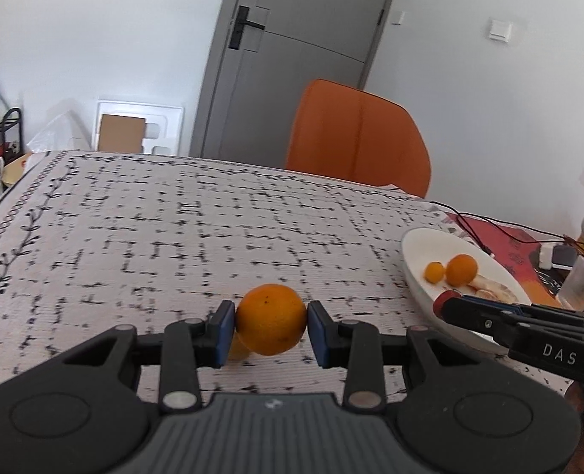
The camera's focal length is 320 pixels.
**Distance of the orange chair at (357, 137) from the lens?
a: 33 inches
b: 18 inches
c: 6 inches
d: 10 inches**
a

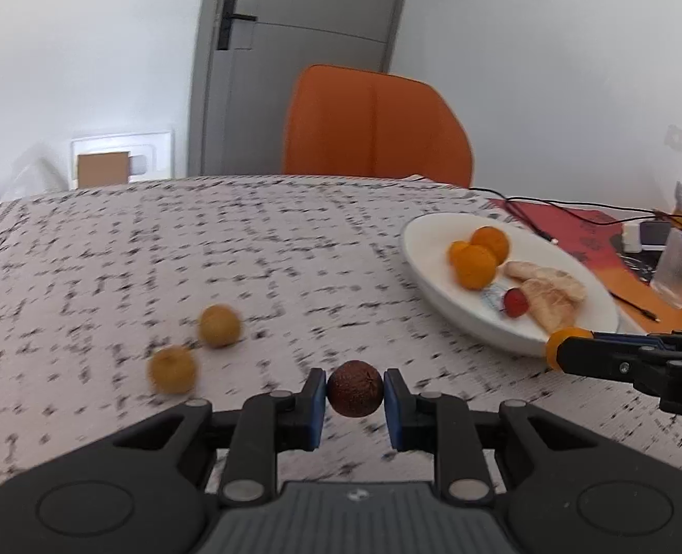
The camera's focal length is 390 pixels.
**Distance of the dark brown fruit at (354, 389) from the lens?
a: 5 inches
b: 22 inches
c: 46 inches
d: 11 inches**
a

